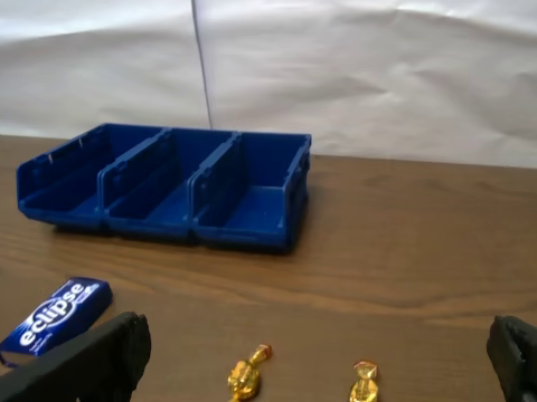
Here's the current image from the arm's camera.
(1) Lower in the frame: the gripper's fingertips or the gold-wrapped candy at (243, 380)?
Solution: The gold-wrapped candy at (243, 380).
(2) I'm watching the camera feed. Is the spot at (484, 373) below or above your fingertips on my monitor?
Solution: Below.
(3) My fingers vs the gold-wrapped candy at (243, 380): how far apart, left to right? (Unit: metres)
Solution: 0.058 metres to the left.
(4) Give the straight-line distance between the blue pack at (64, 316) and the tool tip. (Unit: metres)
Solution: 0.282 metres.
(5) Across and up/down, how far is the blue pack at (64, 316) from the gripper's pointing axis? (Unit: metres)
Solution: 0.206 metres to the left; 0.140 metres down.
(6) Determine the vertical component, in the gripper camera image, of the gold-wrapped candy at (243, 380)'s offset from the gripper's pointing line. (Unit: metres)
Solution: 0.156 metres down.
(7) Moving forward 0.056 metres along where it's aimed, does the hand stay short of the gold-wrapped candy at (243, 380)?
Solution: Yes.
